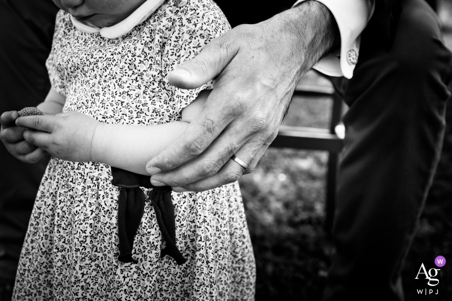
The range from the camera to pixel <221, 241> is 31 inches.
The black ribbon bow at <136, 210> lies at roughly 28 inches from the camera.
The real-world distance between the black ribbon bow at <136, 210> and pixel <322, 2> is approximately 17 inches.
